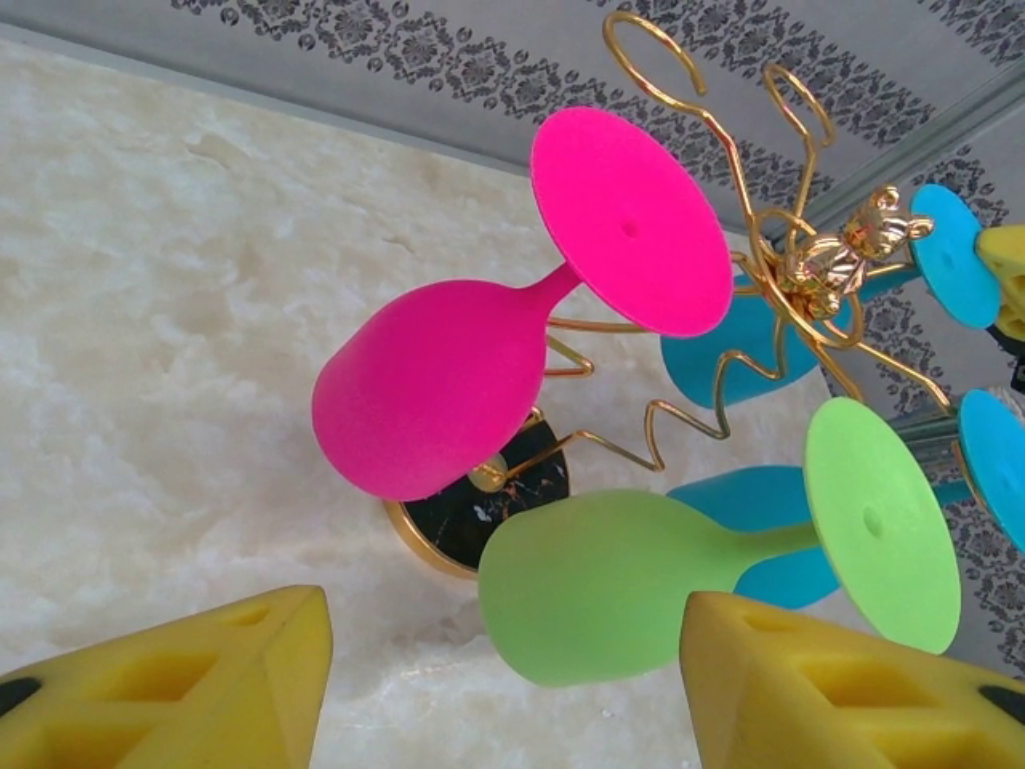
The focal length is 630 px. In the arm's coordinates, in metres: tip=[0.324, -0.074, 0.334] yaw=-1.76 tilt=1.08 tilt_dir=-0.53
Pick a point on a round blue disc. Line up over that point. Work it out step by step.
Round blue disc: pixel (963, 284)
Going straight down, the gripper lands at: (180, 713)
Error right in the image ≈ 0.264 m
Error up in the image ≈ 0.182 m
Image right, in the arm's axes = (cos(yaw), sin(yaw)) = (cos(-1.76), sin(-1.76)) = (-0.188, -0.982)
Image up, in the arm's axes = (-sin(yaw), cos(yaw)) = (0.982, -0.188)
Move = error right × image right + error up × image up = 0.264 × (-0.188, -0.982) + 0.182 × (0.982, -0.188) = (0.129, -0.293) m
Target = tip + move = (0.324, -0.074) + (0.129, -0.293) = (0.453, -0.367) m
Distance to move = √(0.129² + (-0.293)²) = 0.320 m
Lined up already (within 0.02 m)? 0.320 ≥ 0.02, so no
